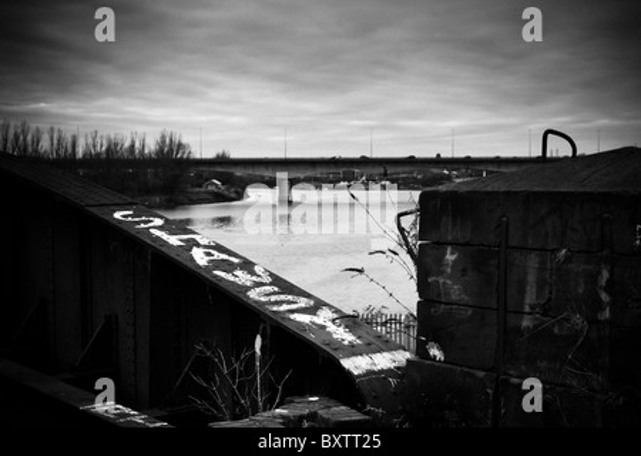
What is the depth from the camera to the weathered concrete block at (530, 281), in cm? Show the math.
Opposite edges: (530, 250), (530, 312)
Real size across the view ≈ 37.0 cm
Size in the image = 312 - 250 = 62 px
Focal length ≈ 610 px
Depth = focal length × real size / size in the image = 610 × 37.0 / 62 = 364.0 cm
